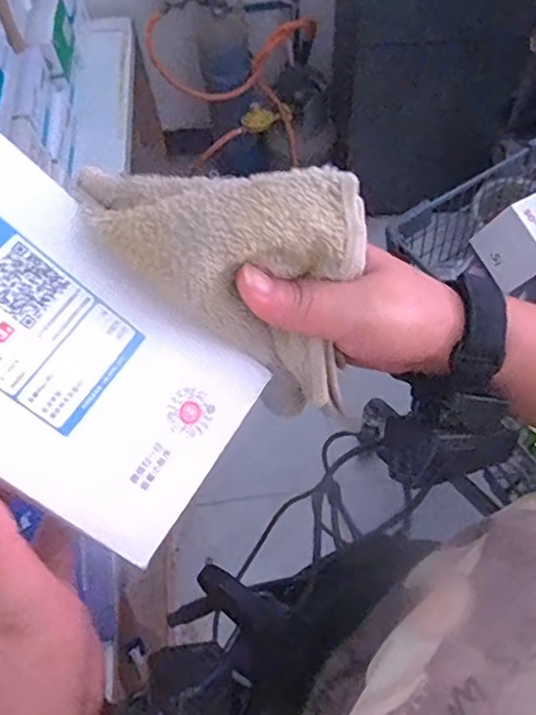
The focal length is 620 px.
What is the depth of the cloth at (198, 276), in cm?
25.5
